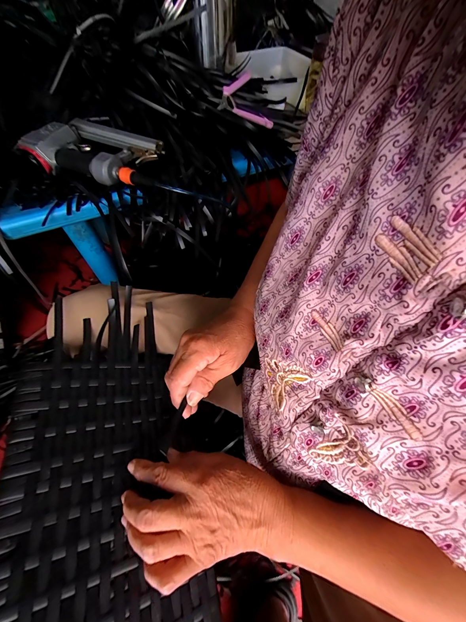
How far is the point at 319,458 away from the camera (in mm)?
218

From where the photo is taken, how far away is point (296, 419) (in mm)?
228

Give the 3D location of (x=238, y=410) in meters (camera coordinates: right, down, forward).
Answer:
(0.009, 0.173, 0.439)

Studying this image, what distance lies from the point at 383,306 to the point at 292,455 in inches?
7.87

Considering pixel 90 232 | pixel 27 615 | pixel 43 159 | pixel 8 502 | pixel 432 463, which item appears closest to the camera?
pixel 432 463

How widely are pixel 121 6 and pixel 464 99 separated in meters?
1.09

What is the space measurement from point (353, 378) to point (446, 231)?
102 millimetres

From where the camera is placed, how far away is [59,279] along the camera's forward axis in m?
1.05

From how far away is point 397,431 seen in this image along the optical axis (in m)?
0.16

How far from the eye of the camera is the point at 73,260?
3.600 ft

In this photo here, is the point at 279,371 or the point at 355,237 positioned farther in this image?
the point at 279,371

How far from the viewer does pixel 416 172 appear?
0.13 m

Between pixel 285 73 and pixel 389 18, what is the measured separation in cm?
89.4

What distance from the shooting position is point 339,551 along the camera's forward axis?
0.720ft

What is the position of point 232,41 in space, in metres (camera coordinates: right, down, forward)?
(-0.002, -0.679, 0.636)

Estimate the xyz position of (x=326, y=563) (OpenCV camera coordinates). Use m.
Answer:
(0.081, 0.220, 0.221)

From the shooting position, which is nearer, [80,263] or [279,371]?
[279,371]

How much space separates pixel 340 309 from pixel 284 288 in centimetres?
6.1

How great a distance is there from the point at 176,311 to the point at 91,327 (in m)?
0.12

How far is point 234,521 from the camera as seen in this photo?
0.748 feet

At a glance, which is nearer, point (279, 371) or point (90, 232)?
point (279, 371)

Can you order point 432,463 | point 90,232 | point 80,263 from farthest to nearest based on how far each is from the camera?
point 80,263, point 90,232, point 432,463

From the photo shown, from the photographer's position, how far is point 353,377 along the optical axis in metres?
0.18
